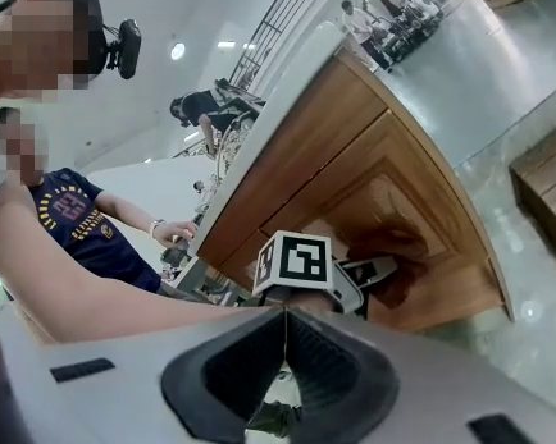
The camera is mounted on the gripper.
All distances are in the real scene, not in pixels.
The estimated distance from the spot at pixel (213, 233) to the spot at pixel (363, 269) is 32 centimeters.
Relative to the camera, the spot at pixel (297, 204) sits at a depth of 28 centimeters.
Of the spot at pixel (411, 234) and the spot at pixel (461, 216), the shallower in depth is the spot at pixel (461, 216).
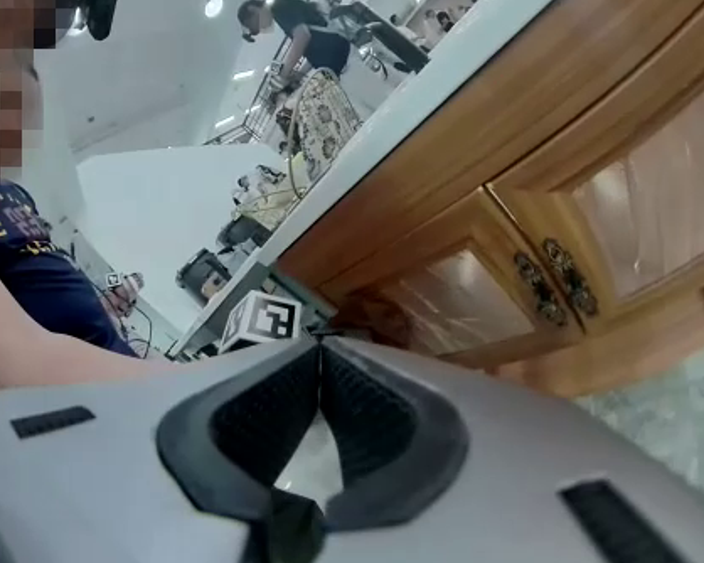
The estimated distance from the spot at pixel (304, 219) to the spot at pixel (440, 349) is 30 centimeters.
Relative to the camera, the spot at pixel (304, 219) sits at a depth of 29 centimeters.
Of the spot at pixel (497, 332) and the spot at pixel (484, 356), the shallower in depth is the spot at pixel (497, 332).
